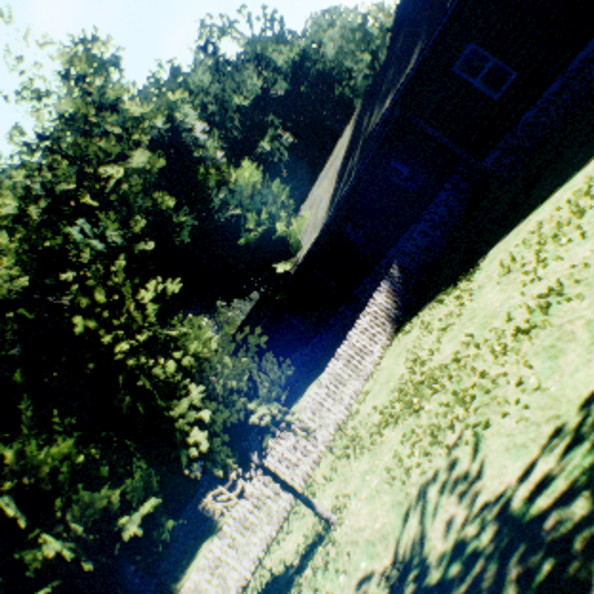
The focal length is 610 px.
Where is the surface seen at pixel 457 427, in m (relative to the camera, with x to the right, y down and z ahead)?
(2.44, 1.98, 9.38)

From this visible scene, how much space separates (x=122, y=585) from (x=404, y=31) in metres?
25.7

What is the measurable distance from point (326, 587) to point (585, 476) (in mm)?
5977

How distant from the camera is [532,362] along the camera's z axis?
28.3 ft

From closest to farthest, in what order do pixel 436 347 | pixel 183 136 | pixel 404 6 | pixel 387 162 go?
pixel 436 347
pixel 404 6
pixel 387 162
pixel 183 136

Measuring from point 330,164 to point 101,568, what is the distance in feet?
76.4

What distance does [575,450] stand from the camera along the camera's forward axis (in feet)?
20.5

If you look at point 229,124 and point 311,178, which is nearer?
point 229,124

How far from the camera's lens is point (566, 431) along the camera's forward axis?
6.72 m

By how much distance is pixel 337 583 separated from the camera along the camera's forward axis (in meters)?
9.81

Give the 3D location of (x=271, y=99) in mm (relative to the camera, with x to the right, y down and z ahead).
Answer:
(-1922, -14443, 44332)

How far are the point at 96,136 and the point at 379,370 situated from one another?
70.0ft

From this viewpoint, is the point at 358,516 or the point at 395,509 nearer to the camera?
the point at 395,509

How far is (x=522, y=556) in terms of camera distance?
5.87 meters

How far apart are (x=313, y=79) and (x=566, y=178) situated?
3460cm

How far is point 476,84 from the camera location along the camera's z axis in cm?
1783

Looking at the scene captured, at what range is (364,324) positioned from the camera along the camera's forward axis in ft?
63.9

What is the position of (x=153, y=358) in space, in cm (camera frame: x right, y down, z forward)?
(-269, 115, 1131)

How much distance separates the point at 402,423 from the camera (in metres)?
12.1

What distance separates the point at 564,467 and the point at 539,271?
528 centimetres

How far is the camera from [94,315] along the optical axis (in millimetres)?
11016

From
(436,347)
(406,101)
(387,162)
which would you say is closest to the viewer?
(436,347)

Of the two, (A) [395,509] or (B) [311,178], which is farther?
(B) [311,178]
